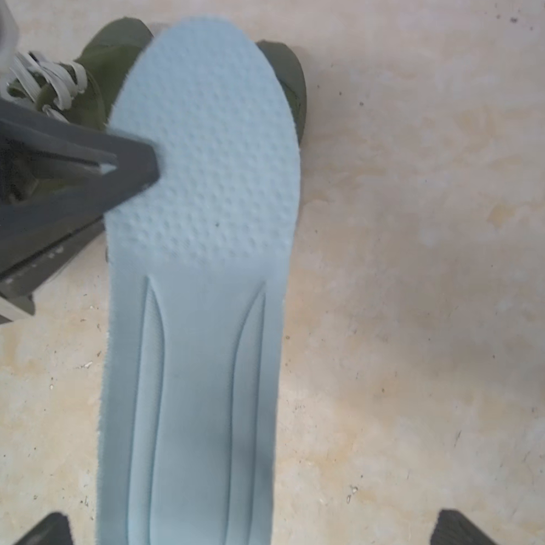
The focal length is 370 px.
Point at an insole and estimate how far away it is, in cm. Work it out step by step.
Position in the image: (199, 239)
Edges: (110, 315), (282, 322)
Apparent span = √((282 − 110)² + (322 − 315)²) = 172 px
Real span ≈ 6.4 cm
Depth = focal length × real span ÷ apparent span = 370 × 6.4 ÷ 172 = 13.8 cm
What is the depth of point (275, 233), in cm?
14.0
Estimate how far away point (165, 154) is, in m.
0.145
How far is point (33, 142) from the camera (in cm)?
14.1
